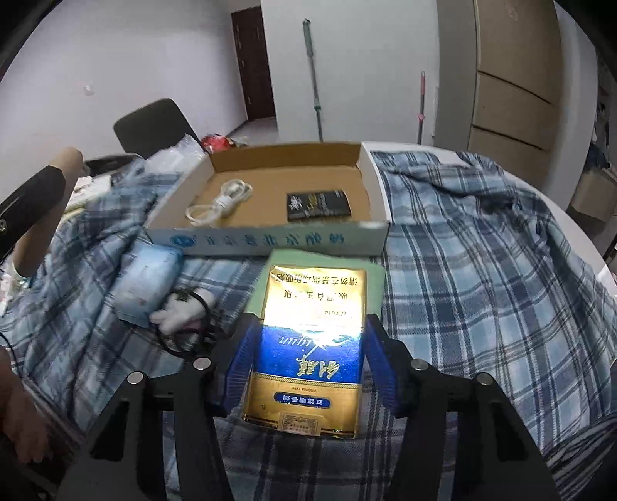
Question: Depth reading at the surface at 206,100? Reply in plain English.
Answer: About 233.2 centimetres from the camera.

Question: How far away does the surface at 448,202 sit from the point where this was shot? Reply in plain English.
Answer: Approximately 26.2 centimetres.

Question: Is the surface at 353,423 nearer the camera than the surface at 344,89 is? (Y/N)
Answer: Y

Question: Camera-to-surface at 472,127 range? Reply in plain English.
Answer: Roughly 68.6 centimetres.

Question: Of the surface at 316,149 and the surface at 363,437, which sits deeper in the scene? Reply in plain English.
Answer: The more distant is the surface at 316,149.

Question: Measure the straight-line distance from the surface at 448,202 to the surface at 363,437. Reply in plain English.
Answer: About 27.9 centimetres.

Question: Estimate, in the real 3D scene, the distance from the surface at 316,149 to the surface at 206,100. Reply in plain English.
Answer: The distance is about 302.8 centimetres.

